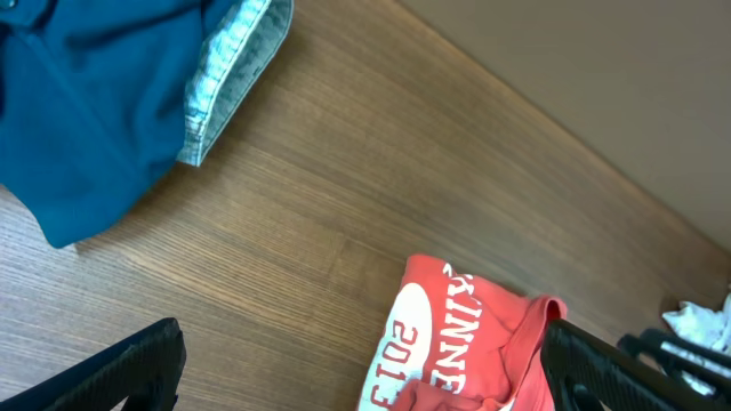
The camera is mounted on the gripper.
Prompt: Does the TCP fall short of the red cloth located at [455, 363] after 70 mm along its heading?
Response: yes

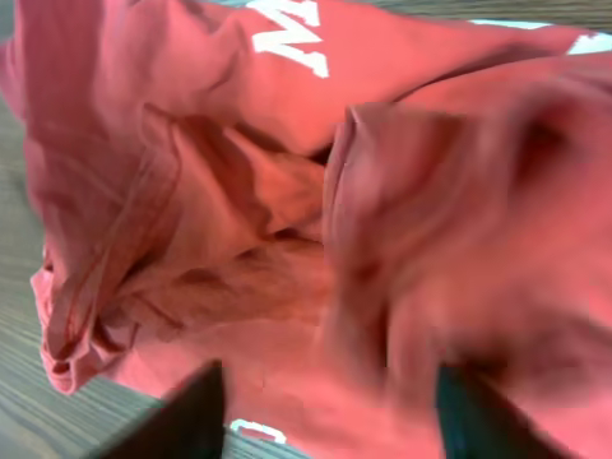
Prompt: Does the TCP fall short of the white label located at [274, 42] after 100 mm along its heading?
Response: yes

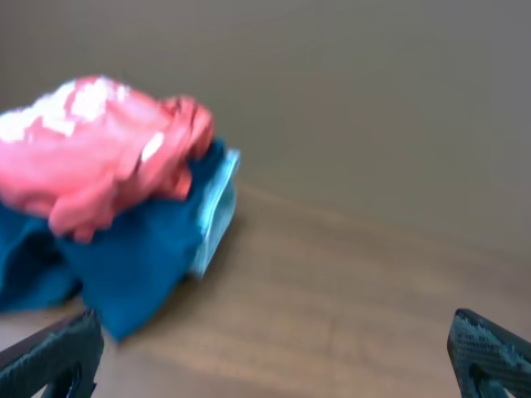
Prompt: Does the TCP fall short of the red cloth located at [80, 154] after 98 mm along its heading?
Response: yes

